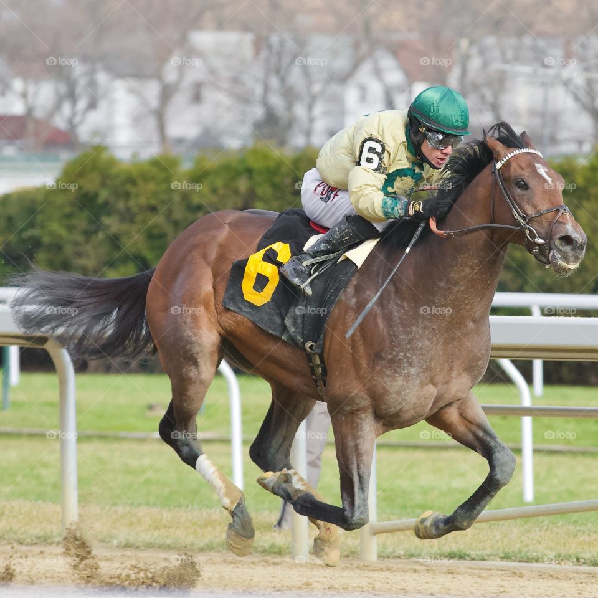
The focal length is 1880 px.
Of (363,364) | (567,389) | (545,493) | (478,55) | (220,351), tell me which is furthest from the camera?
(478,55)

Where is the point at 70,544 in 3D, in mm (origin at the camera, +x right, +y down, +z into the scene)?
(-1117, 1199, 9148)

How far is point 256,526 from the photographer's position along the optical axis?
1124 centimetres

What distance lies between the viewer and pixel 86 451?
16.6m

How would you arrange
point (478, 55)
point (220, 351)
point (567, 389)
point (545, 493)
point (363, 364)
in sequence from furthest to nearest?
1. point (478, 55)
2. point (567, 389)
3. point (545, 493)
4. point (220, 351)
5. point (363, 364)

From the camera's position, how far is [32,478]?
1517cm

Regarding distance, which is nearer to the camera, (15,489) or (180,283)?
(180,283)

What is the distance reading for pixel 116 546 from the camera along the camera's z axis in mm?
9922

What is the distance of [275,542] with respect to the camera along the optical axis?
33.2 feet

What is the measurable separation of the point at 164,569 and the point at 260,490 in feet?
18.4

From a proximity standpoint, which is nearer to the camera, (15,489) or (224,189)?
(15,489)

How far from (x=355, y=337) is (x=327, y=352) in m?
0.19

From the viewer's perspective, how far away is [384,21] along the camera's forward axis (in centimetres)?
5656

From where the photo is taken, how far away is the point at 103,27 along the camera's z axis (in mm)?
60594

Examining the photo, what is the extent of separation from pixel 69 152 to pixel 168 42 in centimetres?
476

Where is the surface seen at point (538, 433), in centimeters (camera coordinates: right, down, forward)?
(233, 130, 1822)

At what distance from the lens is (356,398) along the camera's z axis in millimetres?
7297

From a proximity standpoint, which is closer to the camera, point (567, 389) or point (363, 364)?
point (363, 364)

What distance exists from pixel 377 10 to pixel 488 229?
4905 centimetres

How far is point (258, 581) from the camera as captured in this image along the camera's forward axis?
8.39 m

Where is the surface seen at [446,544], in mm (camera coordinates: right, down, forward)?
(804, 1341, 10234)

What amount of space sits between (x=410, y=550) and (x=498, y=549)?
1.52 ft

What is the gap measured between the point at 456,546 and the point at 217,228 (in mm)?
2493
